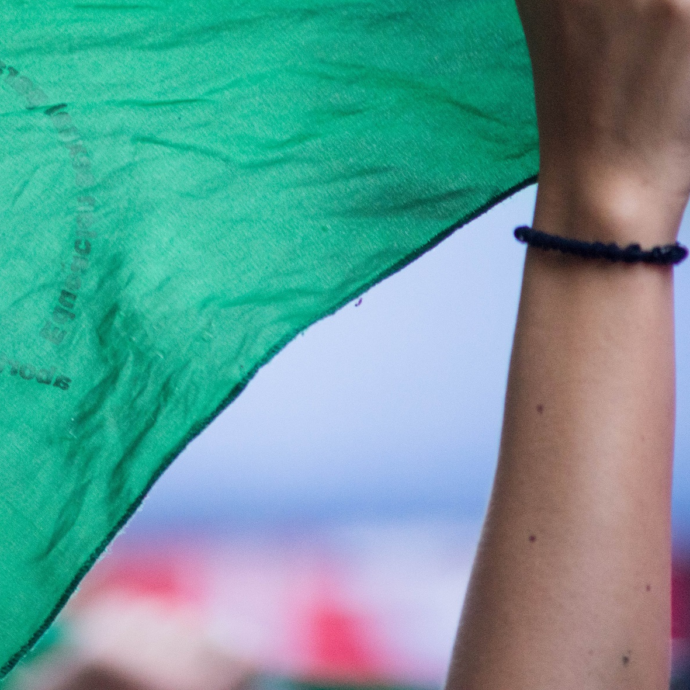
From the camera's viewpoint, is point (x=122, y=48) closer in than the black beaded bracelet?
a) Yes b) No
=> b) No
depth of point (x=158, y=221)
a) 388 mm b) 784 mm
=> b) 784 mm
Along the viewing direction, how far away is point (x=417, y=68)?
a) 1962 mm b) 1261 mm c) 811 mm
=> c) 811 mm
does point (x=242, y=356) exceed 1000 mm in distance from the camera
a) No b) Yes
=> a) No
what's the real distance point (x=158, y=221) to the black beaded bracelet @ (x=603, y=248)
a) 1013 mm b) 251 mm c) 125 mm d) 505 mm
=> b) 251 mm
